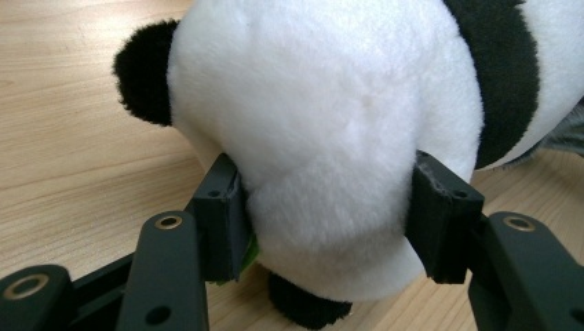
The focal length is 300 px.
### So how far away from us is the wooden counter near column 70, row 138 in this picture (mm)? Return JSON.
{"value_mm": 146}

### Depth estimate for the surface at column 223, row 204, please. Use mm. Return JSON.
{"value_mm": 71}

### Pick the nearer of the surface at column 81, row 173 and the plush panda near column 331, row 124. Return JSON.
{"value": "plush panda near column 331, row 124"}

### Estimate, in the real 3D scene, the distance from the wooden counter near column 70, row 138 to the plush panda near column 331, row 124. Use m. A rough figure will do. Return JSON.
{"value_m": 0.13}

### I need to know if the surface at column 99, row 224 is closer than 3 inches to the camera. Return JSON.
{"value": false}

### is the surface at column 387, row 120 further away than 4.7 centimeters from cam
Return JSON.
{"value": true}

